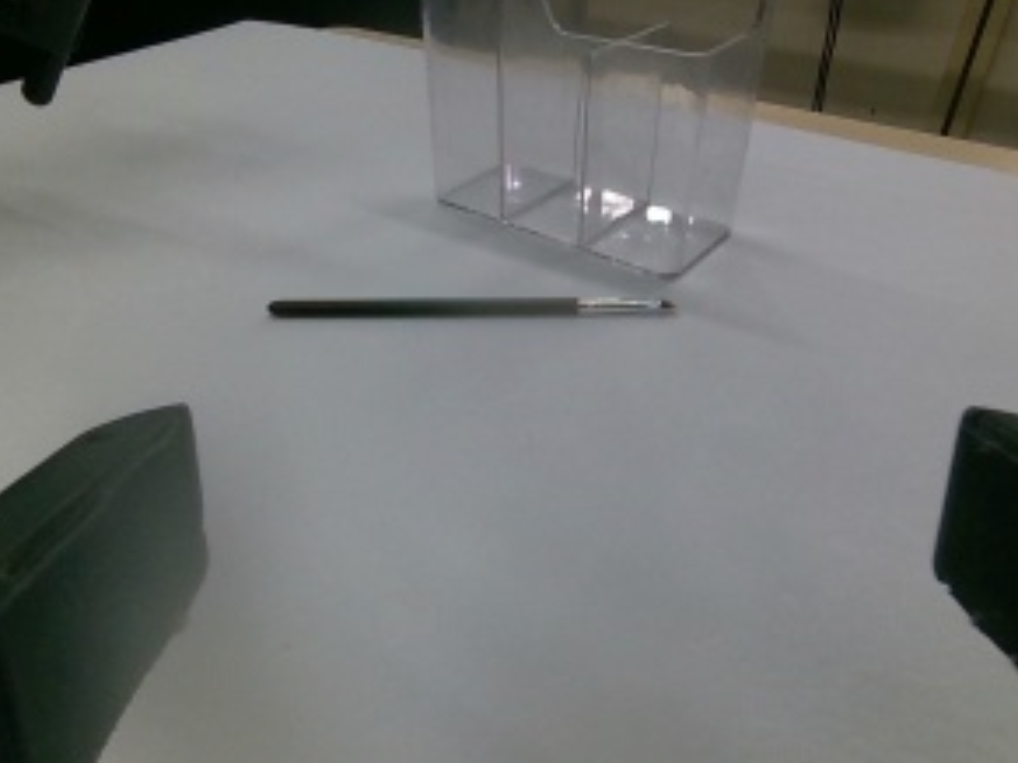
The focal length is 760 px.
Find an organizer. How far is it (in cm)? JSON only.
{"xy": [599, 110], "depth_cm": 27.5}
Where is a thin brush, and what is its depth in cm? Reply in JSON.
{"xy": [460, 309], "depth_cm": 28.0}
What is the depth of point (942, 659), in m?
0.166
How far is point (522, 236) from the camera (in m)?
0.330
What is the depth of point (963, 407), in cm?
23.4
